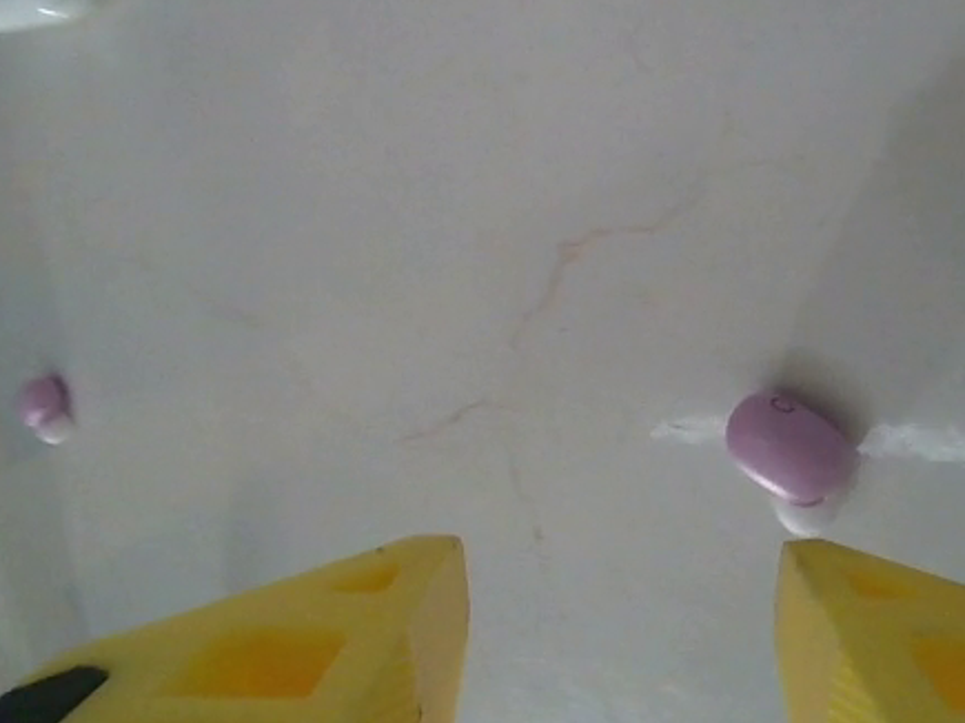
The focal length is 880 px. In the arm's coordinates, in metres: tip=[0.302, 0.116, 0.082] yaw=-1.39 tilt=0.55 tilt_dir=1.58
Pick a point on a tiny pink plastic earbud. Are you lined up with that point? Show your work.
Tiny pink plastic earbud: at (45, 400)
Where the gripper would land: (832, 334)
Error right in the picture ≈ -0.291 m
Error up in the picture ≈ -0.100 m
Picture right, in the arm's axes = (cos(yaw), sin(yaw)) = (cos(-1.39), sin(-1.39)) = (0.180, -0.984)
Picture up, in the arm's axes = (-sin(yaw), cos(yaw)) = (0.984, 0.180)
Move = error right * picture right + error up * picture up = -0.291 * (0.180, -0.984) + (-0.100) * (0.984, 0.180) = (-0.151, 0.268) m
Goal = tip + move = (0.302, 0.116) + (-0.151, 0.268) = (0.151, 0.384) m
Distance to move = sqrt((-0.151)^2 + 0.268^2) = 0.308 m
Lined up (within 0.02 m)? 0.308 >= 0.02, so no
